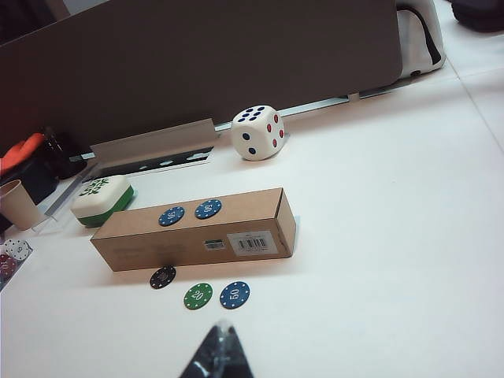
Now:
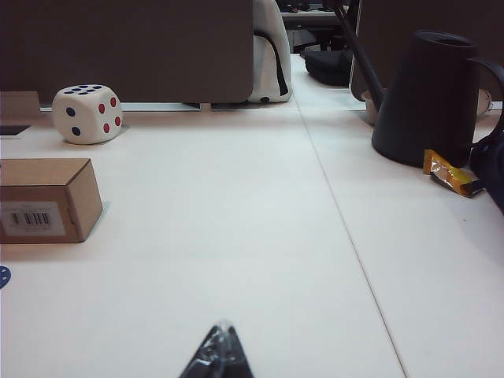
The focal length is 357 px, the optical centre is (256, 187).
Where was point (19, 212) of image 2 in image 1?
[243, 239]
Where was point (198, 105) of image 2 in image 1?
[346, 97]
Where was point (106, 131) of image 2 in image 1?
[275, 146]
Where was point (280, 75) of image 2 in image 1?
[430, 43]
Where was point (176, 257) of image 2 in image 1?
[372, 267]
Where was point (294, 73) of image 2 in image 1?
[442, 26]
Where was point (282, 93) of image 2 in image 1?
[434, 61]
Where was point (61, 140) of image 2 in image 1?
[240, 159]
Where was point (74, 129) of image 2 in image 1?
[250, 149]
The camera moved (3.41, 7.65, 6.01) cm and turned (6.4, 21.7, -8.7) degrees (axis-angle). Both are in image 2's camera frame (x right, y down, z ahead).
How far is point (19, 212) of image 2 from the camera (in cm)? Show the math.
Same point in image 1: (243, 239)
Lens distortion: small
With the camera's turn undone = (243, 239) rotated by (-6.4, -21.7, 8.7) degrees = (84, 274)
Parallax in x = 84 − 19 = 65 px
Pixels from centre = 84 − 256 = -172 px
Depth = (focal length × move right − pixels from centre × move ahead) ÷ parallax = (357 × 3.41 − (-172) × 6.01) ÷ 65 = (1217.37 − (-1033.72)) ÷ 65 = 2251.09 ÷ 65 = 34.6 cm
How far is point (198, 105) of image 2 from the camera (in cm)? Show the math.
Same point in image 1: (346, 97)
Lens distortion: small
With the camera's turn undone = (346, 97) rotated by (-6.4, -21.7, 8.7) degrees = (218, 144)
Parallax in y = 144 − 105 = 39 px
Pixels from centre = 144 − 187 = -43 px
Depth = (focal length × move down − pixels from centre × move ahead) ÷ parallax = (357 × 7.65 − (-43) × 6.01) ÷ 39 = (2731.05 − (-258.43)) ÷ 39 = 2989.48 ÷ 39 = 76.7 cm
